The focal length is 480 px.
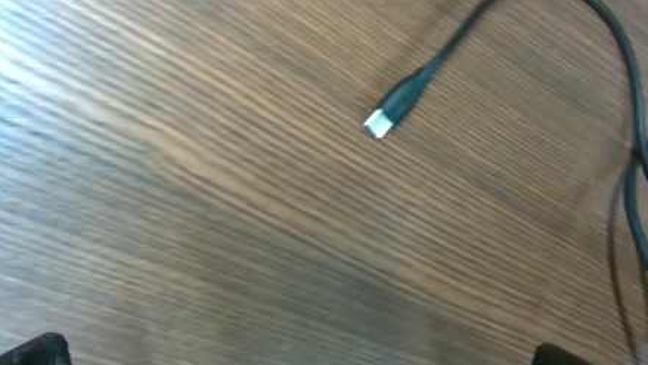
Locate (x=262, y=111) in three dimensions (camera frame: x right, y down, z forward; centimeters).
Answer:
(-2.0, -2.3, 15.6)

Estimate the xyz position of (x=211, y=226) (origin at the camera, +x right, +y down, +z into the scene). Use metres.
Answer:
(-0.036, 0.014, 0.150)

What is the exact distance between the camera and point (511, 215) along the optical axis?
0.194 m

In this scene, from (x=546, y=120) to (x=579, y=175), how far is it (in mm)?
29

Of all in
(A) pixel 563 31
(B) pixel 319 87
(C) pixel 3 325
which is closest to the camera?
(C) pixel 3 325

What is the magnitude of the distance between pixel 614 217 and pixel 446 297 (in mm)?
93

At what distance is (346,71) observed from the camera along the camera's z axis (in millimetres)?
167

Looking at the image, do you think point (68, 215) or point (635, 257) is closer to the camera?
point (68, 215)

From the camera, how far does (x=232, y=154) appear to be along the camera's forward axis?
6.01 inches

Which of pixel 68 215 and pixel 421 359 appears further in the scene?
pixel 421 359

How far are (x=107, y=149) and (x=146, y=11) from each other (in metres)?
0.044

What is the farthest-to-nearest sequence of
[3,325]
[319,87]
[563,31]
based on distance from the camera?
[563,31] → [319,87] → [3,325]

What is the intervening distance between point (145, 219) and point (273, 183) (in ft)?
0.137

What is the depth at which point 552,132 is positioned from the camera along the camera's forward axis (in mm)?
202

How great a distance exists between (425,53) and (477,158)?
45mm

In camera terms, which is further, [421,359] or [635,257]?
[635,257]

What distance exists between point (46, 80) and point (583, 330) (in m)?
0.226

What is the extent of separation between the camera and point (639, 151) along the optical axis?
22.0 cm

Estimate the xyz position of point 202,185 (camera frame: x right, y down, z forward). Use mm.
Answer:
(-38, 1, 149)

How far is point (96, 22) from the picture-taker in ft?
0.453

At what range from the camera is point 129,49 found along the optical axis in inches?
5.57

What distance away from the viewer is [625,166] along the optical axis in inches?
8.56

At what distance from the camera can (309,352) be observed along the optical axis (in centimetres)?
16.2
